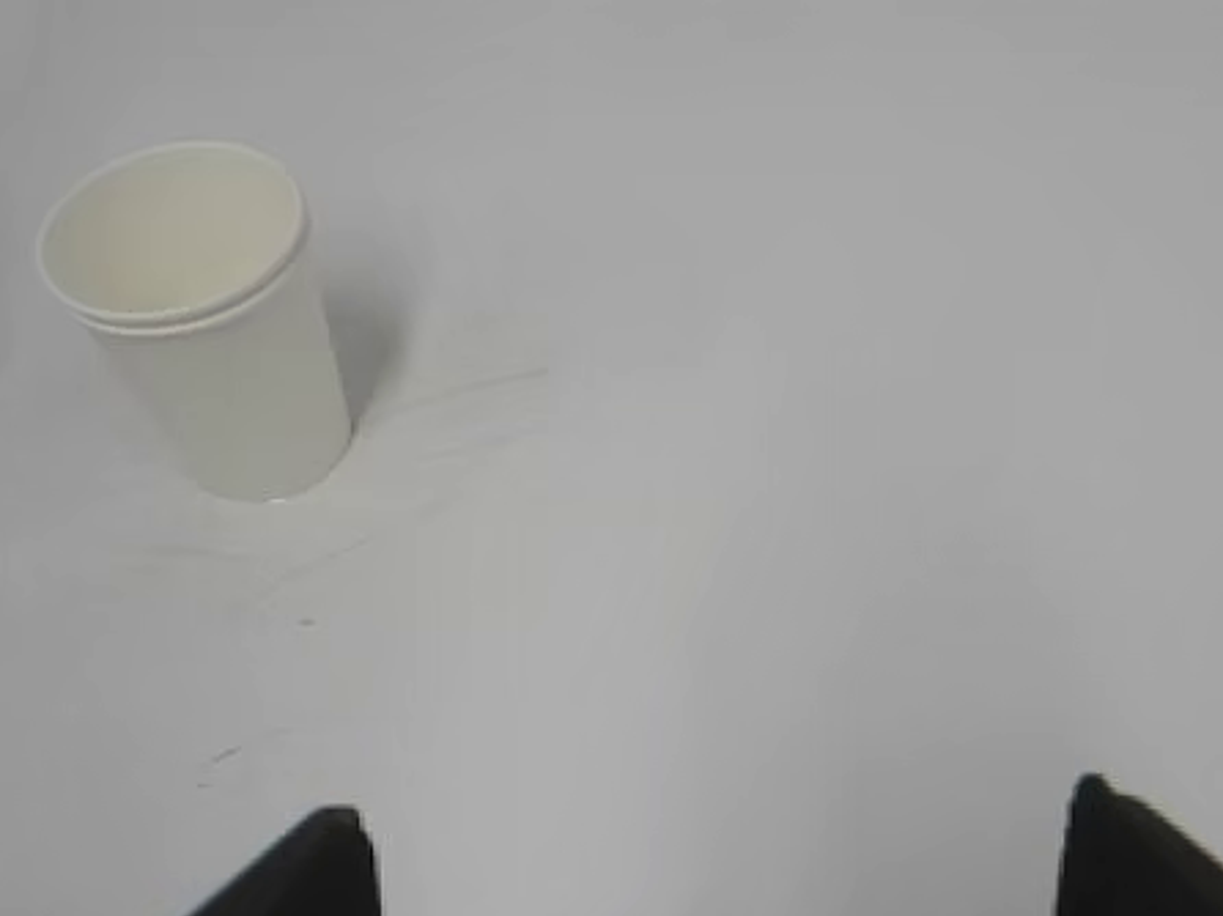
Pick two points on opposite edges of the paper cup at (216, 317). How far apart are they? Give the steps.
Physical span ≈ 6.2 cm
Opposite edges: (129, 384), (304, 252)
Apparent span = √((304 − 129)² + (384 − 252)²) = 219 px
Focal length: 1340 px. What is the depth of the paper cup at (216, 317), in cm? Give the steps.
Depth = focal length × physical span ÷ apparent span = 1340 × 6.2 ÷ 219 = 37.9 cm
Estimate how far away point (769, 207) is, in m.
0.50
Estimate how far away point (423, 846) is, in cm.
36.3
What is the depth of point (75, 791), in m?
0.37
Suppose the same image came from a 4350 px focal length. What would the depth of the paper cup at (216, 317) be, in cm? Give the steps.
Depth = focal length × physical span ÷ apparent span = 4350 × 6.2 ÷ 219 = 123.2 cm
